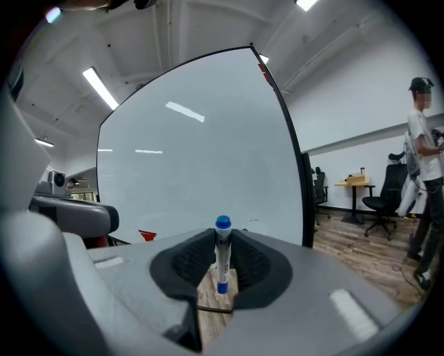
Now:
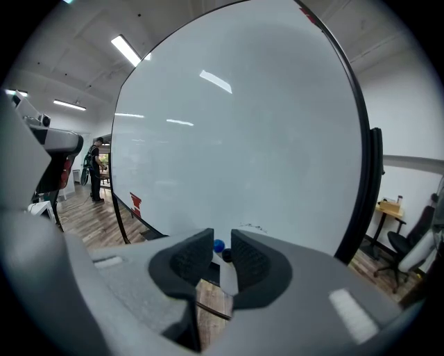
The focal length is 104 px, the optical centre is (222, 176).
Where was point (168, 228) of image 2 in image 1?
hidden
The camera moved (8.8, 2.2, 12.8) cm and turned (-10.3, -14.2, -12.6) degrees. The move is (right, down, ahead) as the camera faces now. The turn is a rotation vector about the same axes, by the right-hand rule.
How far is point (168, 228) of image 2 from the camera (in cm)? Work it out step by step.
In image 1: hidden, so can't triangulate
Depth ~ 28.0 cm
